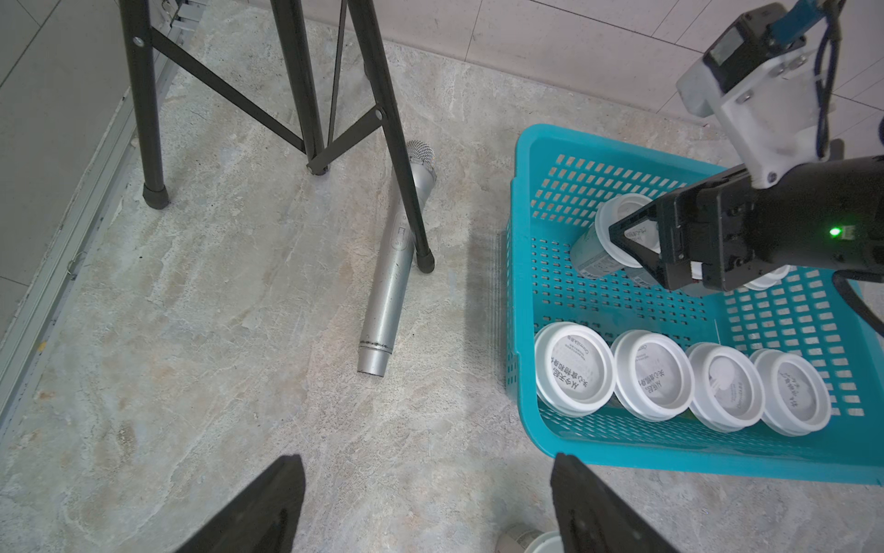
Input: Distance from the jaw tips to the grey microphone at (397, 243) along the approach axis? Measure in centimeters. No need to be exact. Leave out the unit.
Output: 22
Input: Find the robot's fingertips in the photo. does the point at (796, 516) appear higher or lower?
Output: lower
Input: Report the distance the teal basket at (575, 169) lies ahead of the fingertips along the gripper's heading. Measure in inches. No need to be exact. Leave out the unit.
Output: 10
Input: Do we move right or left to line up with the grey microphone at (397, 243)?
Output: left
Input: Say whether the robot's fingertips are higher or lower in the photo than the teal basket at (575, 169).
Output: lower
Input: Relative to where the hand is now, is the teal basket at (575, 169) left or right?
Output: right
